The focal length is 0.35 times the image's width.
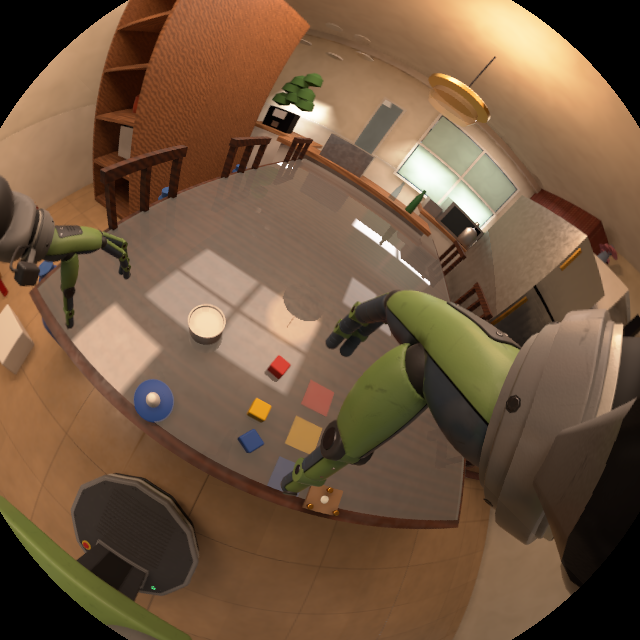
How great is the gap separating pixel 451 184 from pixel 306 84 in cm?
327.6

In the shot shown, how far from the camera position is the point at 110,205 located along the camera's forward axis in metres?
0.491

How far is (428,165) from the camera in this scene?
332.6 cm

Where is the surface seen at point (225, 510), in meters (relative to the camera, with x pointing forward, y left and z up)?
(0.823, 0.507, -1.022)

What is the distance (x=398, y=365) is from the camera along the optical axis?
0.251 ft

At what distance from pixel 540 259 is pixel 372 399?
87.98 inches

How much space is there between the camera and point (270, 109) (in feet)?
6.677

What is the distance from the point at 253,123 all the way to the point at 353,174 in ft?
4.729

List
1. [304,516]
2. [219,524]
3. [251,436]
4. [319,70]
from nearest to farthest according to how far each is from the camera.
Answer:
[251,436] → [219,524] → [304,516] → [319,70]

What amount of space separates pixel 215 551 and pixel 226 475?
932 millimetres

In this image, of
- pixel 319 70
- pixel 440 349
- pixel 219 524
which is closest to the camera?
pixel 440 349

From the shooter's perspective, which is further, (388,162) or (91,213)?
(388,162)

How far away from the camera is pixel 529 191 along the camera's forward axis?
269.1 cm

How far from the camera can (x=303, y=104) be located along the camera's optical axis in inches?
76.92

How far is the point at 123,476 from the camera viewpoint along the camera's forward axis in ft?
1.833

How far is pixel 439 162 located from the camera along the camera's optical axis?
319.7 cm

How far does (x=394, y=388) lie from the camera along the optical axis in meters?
0.075

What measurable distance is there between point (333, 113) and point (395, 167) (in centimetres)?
170.7

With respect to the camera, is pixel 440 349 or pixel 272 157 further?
pixel 272 157

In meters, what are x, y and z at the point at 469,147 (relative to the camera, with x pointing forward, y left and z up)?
(2.726, -2.876, 3.318)

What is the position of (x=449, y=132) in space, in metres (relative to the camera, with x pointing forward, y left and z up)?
(2.689, -2.451, 3.549)

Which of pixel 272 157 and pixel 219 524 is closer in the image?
pixel 219 524

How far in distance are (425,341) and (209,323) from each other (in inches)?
23.97
